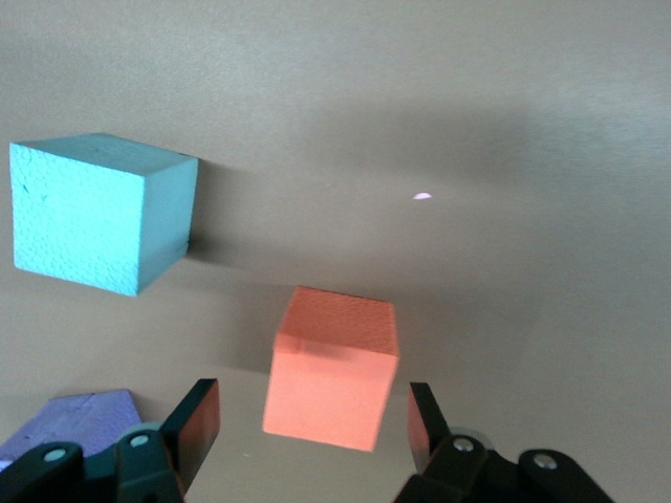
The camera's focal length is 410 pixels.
Measure the straight-line distance from the loose orange block at pixel (333, 367) to pixel (98, 437).
Options: 40.7 cm | 26.4 cm | 17.1 cm | 11.0 cm
17.1 cm
Estimate the distance between the camera and the loose orange block at pixel (333, 367).
Options: 20.0 cm | 38.2 cm
20.0 cm
What's the distance from my viewpoint to pixel (72, 458)?
Options: 10.1 cm | 18.7 cm
10.1 cm
Which is at less depth: pixel (525, 140) or pixel (201, 376)?
Options: pixel (525, 140) | pixel (201, 376)
pixel (525, 140)
Would you say pixel (336, 56) sits under 9 cm away from the camera?
Options: No | Yes
No
